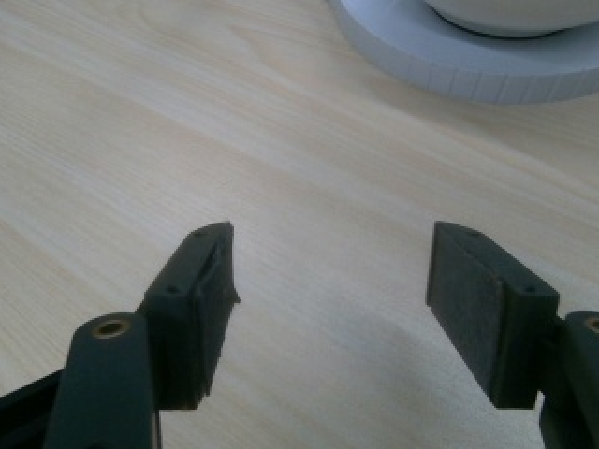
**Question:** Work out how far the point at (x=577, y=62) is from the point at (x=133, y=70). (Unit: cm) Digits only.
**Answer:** 21.0

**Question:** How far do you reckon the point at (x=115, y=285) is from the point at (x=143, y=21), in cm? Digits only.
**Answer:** 16.7

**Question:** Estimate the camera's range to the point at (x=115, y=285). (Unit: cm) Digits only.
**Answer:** 15.3

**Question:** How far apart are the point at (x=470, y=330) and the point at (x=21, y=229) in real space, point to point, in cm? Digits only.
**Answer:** 17.7

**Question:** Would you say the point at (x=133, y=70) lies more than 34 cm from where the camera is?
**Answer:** no

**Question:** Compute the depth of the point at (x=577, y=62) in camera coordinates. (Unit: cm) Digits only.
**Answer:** 16.9

